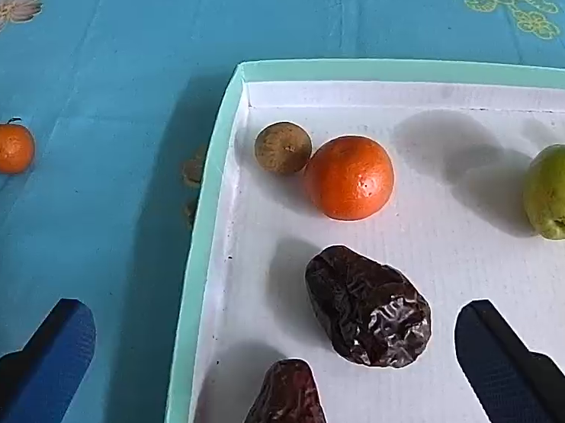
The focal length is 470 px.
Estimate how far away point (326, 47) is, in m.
0.29
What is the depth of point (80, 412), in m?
0.16
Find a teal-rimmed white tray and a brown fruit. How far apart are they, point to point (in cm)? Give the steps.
Teal-rimmed white tray: at (197, 260), depth ≈ 17.6 cm
Brown fruit: at (282, 147), depth ≈ 21.4 cm
Difference in the image plane ≈ 5.6 cm
Depth difference = 21.4 − 17.6 = 3.8 cm
Straight-line distance = √(difference in the image plane² + depth difference²) = √(5.6² + 3.8²) = 6.8 cm
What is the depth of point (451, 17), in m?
0.30
